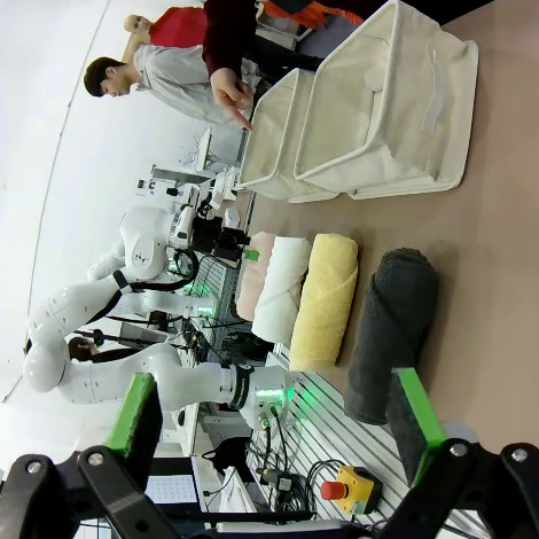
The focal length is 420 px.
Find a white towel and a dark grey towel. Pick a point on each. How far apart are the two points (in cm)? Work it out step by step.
White towel: at (275, 314), depth ≈ 80.6 cm
Dark grey towel: at (400, 301), depth ≈ 45.6 cm
Offset in the image plane ≈ 15.5 cm
Depth offset = 80.6 - 45.6 = 35.0 cm
Total distance = √(offset in the image plane² + depth offset²) = √(15.5² + 35.0²) = 38.3 cm
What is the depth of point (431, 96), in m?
0.456
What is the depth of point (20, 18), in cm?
360.3
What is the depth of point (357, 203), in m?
0.705
